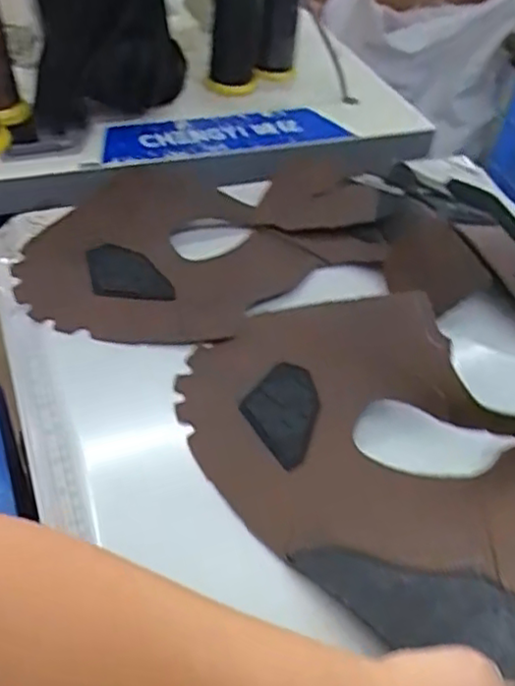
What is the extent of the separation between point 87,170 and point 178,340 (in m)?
0.22

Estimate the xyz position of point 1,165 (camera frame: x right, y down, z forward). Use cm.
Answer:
(-23.5, -16.1, 62.2)

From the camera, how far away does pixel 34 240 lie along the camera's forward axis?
22.22 inches

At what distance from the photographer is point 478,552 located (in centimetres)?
39.6

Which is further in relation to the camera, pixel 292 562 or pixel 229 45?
pixel 229 45

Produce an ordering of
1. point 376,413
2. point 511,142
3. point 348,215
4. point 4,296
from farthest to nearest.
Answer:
point 511,142
point 348,215
point 4,296
point 376,413

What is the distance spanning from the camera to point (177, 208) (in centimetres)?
60.9

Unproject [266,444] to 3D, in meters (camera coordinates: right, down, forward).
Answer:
(0.006, 0.071, 0.445)

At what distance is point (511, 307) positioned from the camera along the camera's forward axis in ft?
1.72

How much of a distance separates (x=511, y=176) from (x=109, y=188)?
985 mm

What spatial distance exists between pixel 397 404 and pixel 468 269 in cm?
14.3

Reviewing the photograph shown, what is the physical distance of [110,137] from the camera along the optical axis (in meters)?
0.67

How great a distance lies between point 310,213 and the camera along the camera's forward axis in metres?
0.61

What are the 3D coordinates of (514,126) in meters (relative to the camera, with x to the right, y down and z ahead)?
(0.506, -0.421, 1.336)

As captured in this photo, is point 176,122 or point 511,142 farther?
point 511,142

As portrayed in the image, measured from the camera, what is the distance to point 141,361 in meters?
0.49

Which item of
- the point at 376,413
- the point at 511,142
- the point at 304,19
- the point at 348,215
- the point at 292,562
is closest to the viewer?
the point at 292,562

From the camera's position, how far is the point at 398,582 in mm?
376

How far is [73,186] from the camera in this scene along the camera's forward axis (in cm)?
61.7

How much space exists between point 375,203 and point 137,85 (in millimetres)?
289

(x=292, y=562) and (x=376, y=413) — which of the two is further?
(x=376, y=413)

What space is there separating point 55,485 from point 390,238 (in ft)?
1.13

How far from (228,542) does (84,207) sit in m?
0.34
